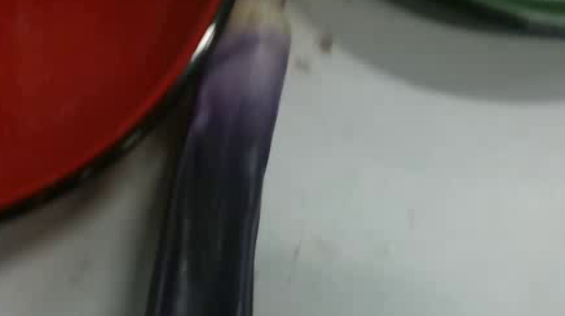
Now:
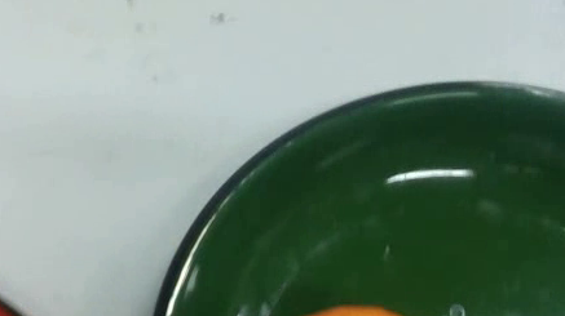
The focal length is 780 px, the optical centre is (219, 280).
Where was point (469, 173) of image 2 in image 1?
out of view
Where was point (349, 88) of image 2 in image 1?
out of view
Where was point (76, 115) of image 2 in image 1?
out of view
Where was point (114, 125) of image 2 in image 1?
out of view
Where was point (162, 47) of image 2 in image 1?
out of view
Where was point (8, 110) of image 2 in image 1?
out of view
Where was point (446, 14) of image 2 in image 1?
out of view
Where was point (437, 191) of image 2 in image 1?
out of view
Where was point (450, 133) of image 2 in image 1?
out of view
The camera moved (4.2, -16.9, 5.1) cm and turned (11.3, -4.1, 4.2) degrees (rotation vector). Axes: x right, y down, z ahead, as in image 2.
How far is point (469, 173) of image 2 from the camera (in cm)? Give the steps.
Match in image 1: out of view, so can't triangulate
Depth ≈ 29.8 cm
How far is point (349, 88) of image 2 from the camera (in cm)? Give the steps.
Match in image 1: out of view, so can't triangulate
Depth ≈ 32.6 cm
